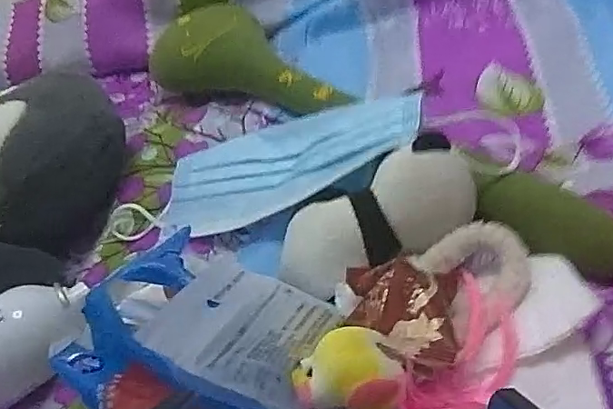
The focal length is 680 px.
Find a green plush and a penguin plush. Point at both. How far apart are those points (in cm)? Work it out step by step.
Green plush: at (551, 217), depth ≈ 33.0 cm
Penguin plush: at (12, 188), depth ≈ 40.3 cm
Difference across the image ≈ 32.2 cm
Depth difference = 40.3 − 33.0 = 7.3 cm
Distance = √(difference across the image² + depth difference²) = √(32.2² + 7.3²) = 33.0 cm
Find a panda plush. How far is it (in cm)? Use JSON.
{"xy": [420, 193], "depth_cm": 32.5}
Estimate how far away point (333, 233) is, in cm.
33.3
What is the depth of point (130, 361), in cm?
30.9
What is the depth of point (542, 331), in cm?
28.6
